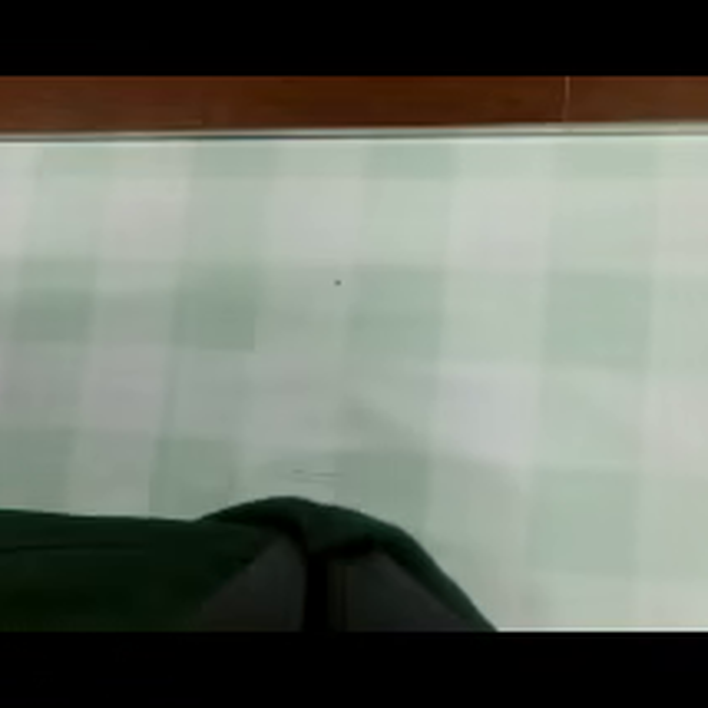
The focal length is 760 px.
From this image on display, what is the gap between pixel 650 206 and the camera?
31.7 centimetres

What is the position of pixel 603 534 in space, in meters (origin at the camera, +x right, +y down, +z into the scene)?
(0.095, 0.069, 0.290)

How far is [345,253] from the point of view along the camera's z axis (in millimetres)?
330

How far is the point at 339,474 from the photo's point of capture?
0.313 m

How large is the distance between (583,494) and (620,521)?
0.63 inches

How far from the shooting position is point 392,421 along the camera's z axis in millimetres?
313

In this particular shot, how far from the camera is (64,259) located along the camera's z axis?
353mm

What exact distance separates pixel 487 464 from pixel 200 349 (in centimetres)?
13.4

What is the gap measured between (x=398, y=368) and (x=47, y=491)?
16.7 cm

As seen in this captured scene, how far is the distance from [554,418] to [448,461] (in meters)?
0.044

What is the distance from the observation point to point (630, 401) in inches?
11.86

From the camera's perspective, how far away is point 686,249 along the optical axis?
1.019 feet

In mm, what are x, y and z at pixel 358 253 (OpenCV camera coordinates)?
(2, -43, 329)

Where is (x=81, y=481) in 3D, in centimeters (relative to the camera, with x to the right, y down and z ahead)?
(-12.2, 5.7, 33.2)

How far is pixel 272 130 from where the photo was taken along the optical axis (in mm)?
347

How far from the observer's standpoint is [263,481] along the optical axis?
0.318 metres

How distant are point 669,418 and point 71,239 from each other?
0.895ft

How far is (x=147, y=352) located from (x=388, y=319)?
0.110 metres
